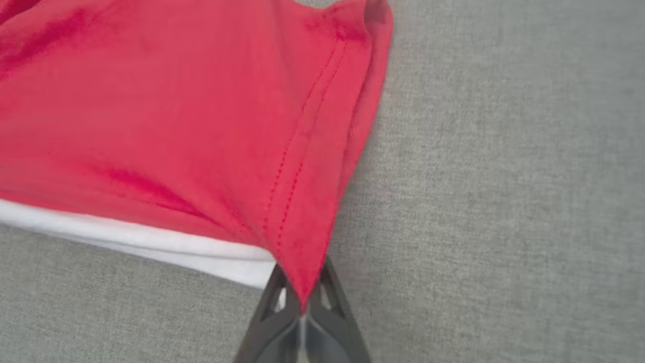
Q: Looking at this photo, what's the depth of the spot at pixel x=492, y=144?
A: It's about 140 millimetres away.
Q: How far away does the spot at pixel x=192, y=258 sit from the point where this was shot?
A: About 145 millimetres.
Q: Let me know the depth of the spot at pixel x=30, y=87.
A: Depth: 210 millimetres.
Q: Distance of the spot at pixel x=552, y=298 from camera < 200 millimetres? (yes/no)
A: yes
Q: Which sits closer to the camera, the spot at pixel x=574, y=241 or the spot at pixel x=100, y=312, in this frame?
A: Pretty sure it's the spot at pixel x=574, y=241.
Q: the depth at the spot at pixel x=233, y=318?
A: Approximately 136 millimetres.
Q: What is the direct line distance between the spot at pixel x=192, y=258 and the spot at pixel x=30, y=87?
A: 160 millimetres
